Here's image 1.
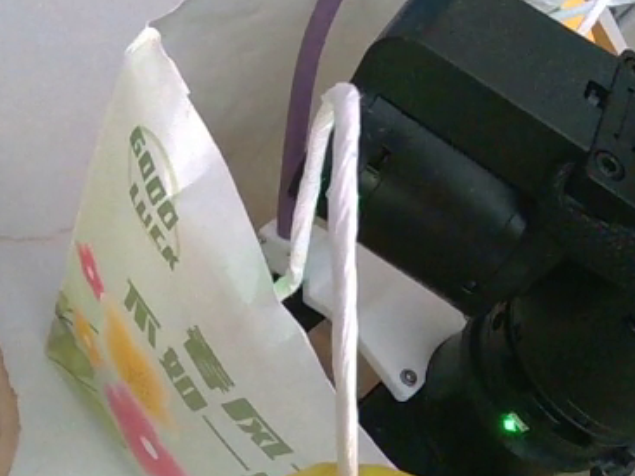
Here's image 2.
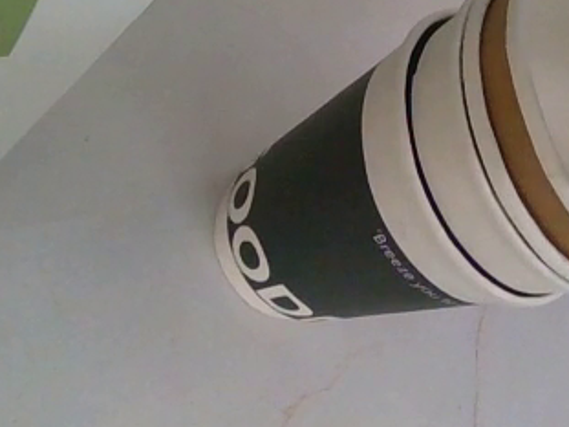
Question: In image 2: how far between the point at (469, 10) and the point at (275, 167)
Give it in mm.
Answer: About 83 mm.

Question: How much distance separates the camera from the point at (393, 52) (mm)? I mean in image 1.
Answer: About 142 mm.

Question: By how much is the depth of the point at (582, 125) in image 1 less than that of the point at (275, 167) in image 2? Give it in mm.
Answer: 87 mm.

